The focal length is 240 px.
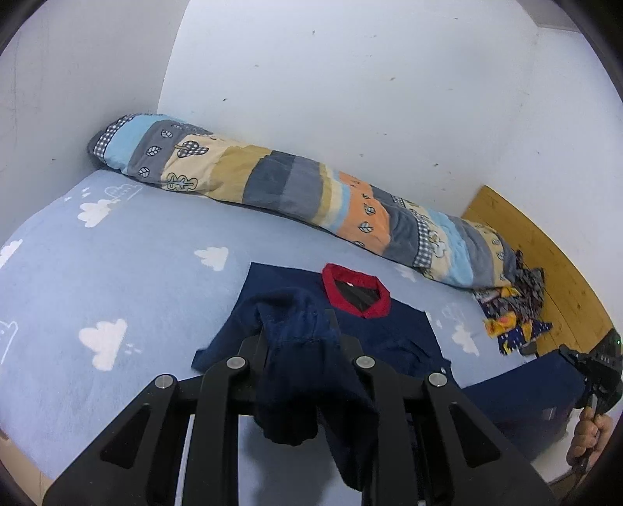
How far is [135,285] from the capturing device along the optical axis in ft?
1.154

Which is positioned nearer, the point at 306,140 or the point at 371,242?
the point at 371,242

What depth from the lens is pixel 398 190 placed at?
3.883 feet

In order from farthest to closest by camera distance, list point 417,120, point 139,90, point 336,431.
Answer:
point 417,120
point 139,90
point 336,431

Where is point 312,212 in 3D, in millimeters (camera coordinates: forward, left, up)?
(685, -36, 125)

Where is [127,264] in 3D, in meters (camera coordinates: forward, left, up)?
(0.377, 0.333, -0.017)

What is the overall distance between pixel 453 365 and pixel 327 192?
1.958ft

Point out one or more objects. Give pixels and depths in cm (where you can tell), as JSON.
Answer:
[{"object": "bed sheet", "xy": [97, 272], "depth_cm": 32.9}, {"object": "crumpled patterned cloth", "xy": [513, 307]}, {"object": "long patchwork bolster", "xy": [295, 194], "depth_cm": 66.3}, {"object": "red collar", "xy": [356, 293], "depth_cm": 54.0}, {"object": "dark navy garment", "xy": [393, 334], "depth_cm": 43.7}, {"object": "wooden headboard", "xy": [545, 253]}]

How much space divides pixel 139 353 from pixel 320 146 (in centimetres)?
107.0

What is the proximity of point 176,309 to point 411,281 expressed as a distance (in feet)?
2.148

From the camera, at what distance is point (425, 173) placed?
1119mm

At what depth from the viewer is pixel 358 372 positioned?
0.244 feet

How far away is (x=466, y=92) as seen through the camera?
0.819 metres

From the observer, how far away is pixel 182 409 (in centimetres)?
6.3

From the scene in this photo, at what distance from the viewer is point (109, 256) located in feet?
1.213

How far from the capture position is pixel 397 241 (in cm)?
72.6

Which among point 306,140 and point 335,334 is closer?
point 335,334

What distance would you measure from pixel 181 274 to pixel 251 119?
2.808 feet
